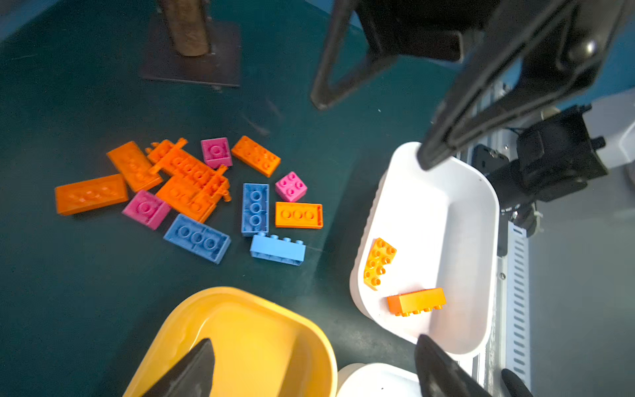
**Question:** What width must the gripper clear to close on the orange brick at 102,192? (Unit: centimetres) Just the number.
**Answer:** 3.6

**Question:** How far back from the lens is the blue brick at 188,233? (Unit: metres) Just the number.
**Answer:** 0.270

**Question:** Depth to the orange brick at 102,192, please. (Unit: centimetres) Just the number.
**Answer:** 26.6

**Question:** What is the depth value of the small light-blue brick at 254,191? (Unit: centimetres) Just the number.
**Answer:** 29.1

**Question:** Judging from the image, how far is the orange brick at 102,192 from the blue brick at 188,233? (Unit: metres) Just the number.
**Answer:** 0.111

